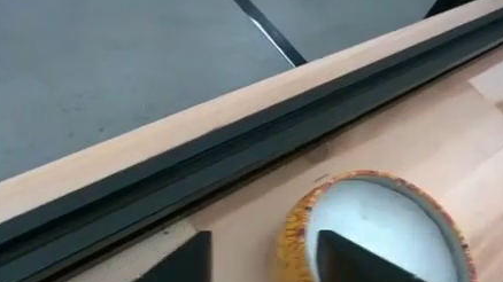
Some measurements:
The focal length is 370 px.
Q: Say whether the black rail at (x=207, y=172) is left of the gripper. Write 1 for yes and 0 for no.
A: 1
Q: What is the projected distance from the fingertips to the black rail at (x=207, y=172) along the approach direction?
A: 0.047 metres.
